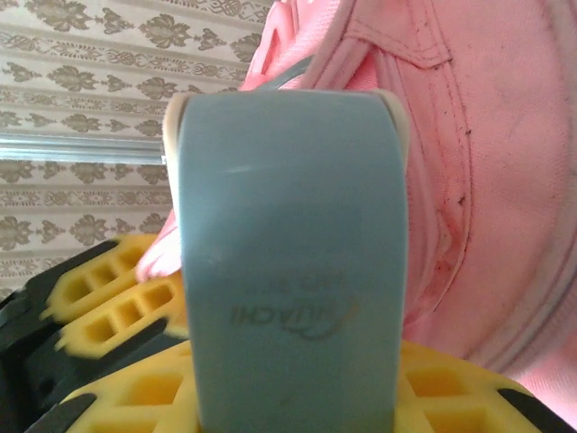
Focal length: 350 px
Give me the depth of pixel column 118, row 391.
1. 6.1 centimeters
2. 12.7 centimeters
1
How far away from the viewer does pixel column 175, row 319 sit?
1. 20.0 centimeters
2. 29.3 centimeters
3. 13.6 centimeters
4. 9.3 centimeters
3
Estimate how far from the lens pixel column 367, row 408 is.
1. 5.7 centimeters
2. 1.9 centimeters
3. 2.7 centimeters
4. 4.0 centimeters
1
